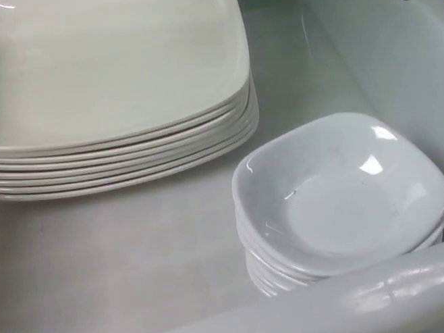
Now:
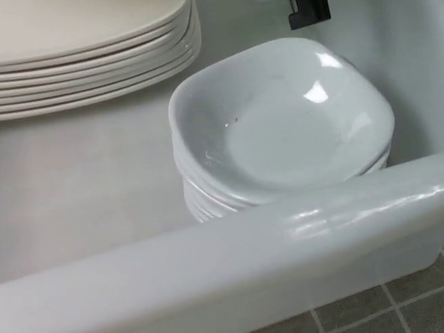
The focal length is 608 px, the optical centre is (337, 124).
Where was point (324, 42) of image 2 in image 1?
[379, 115]
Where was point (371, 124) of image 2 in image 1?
[426, 195]
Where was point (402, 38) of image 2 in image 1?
out of view
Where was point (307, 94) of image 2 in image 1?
[362, 166]
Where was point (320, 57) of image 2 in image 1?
[375, 130]
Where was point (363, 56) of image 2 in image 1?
[415, 126]
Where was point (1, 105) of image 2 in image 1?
[77, 182]
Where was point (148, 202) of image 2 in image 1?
[212, 274]
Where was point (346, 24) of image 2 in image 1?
[397, 96]
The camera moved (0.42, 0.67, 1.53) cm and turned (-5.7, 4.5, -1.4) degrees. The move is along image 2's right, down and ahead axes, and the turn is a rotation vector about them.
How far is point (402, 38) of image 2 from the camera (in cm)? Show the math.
Same point in image 1: out of view, so can't triangulate
Depth by eye ≈ 40.4 cm
